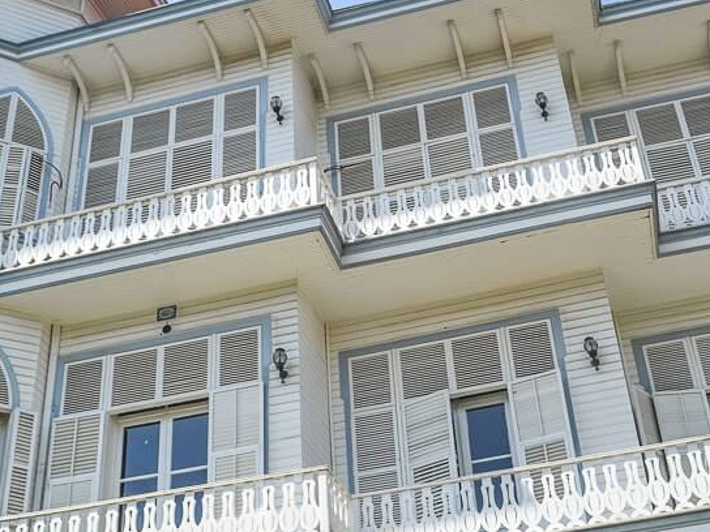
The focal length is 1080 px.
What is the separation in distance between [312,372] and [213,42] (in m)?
5.36

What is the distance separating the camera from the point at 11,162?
14.9 metres

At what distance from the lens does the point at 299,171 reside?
13.1 m

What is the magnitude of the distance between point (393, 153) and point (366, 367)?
3357mm

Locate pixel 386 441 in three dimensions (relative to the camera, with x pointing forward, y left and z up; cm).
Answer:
(1271, -38, -205)

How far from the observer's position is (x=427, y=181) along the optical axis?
43.1ft

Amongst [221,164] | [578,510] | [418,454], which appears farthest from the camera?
[221,164]

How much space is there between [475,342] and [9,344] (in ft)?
18.8

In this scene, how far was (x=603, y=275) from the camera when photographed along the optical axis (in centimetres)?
1306

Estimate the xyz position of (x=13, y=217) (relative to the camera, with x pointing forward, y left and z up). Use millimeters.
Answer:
(14443, 4491, 648)

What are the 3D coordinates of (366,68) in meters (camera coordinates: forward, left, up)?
(15.53, -0.16, 2.84)

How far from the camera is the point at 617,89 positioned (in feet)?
51.5

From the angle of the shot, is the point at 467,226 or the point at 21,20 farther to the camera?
the point at 21,20

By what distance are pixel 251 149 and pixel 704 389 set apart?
6.69 metres

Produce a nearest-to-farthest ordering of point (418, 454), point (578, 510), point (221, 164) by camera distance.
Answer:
point (578, 510) → point (418, 454) → point (221, 164)

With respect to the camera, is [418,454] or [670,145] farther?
[670,145]

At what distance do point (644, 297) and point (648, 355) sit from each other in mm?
744

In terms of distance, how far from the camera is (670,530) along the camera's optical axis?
1016cm

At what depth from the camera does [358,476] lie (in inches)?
495

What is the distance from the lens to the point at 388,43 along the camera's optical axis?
15.4 m

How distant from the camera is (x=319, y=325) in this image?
1367 cm

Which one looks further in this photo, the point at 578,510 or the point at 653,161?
the point at 653,161

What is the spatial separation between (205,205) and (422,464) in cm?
410
